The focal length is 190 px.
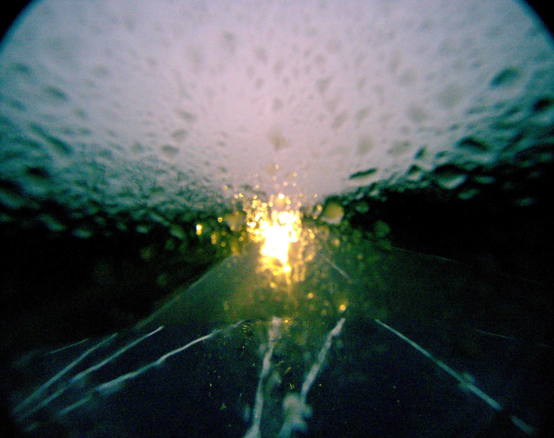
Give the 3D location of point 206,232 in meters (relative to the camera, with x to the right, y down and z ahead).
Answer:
(-7.02, 1.07, 19.18)

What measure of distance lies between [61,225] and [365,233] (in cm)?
2363

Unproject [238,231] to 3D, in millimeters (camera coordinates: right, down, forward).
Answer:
(-5739, 1557, 28174)

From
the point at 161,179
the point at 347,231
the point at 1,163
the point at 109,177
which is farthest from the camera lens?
the point at 161,179

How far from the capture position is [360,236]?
16.4 meters

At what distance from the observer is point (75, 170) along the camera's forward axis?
37401mm

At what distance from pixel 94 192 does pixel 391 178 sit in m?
50.1

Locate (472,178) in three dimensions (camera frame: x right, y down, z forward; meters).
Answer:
(11.00, -2.41, 11.02)

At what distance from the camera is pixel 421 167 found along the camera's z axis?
16075mm

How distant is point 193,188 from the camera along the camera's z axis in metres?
60.1

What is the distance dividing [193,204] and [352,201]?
165ft

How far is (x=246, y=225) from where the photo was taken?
3468 centimetres

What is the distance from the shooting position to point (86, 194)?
36.4 meters

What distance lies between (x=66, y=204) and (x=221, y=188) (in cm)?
4008

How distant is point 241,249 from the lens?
444 inches

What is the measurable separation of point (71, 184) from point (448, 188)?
5718 cm

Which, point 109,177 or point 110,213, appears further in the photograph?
point 109,177

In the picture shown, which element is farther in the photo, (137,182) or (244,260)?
(137,182)

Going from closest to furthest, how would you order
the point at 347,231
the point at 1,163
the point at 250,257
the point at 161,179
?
the point at 250,257
the point at 347,231
the point at 1,163
the point at 161,179

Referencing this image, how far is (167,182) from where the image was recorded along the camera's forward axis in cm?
5963

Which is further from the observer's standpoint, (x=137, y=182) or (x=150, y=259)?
(x=137, y=182)

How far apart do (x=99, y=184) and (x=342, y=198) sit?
46549 millimetres

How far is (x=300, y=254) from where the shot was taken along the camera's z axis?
29.5ft
